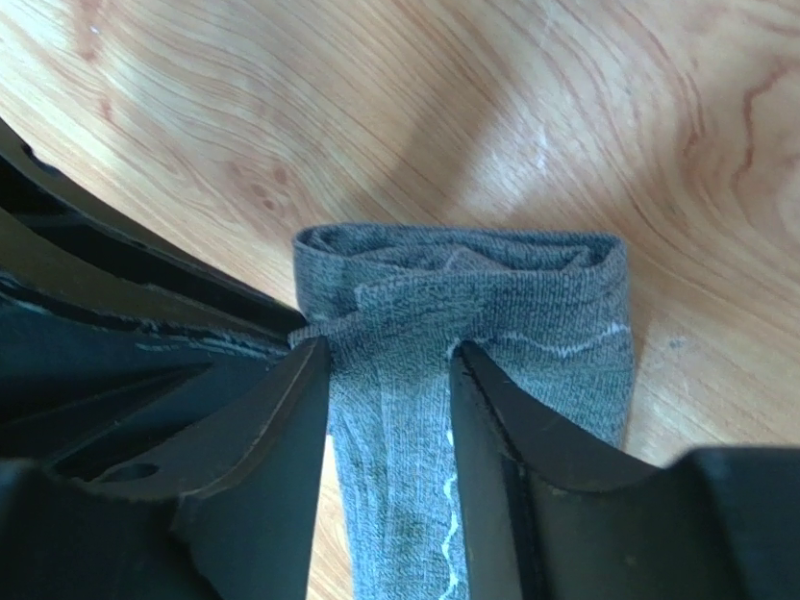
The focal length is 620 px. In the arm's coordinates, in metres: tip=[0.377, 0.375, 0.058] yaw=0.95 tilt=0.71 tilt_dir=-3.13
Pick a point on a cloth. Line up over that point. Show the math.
Cloth: pixel (411, 289)
Going straight down, the gripper lands at: (385, 350)
Gap right in the picture ≈ 0.009 m
Gap up in the picture ≈ 0.019 m
Picture right, in the arm's axes = (cos(yaw), sin(yaw)) = (cos(0.95), sin(0.95)) = (0.582, 0.813)
Picture up, in the arm's axes = (-sin(yaw), cos(yaw)) = (-0.813, 0.582)
Move = gap right × picture right + gap up × picture up = 0.009 × (0.582, 0.813) + 0.019 × (-0.813, 0.582) = (-0.010, 0.018) m
Target = tip + move = (0.377, 0.375) + (-0.010, 0.018) = (0.367, 0.393) m
Distance to move = √((-0.010)² + 0.018²) = 0.021 m
Already lined up (within 0.02 m)? 0.021 ≥ 0.02, so no
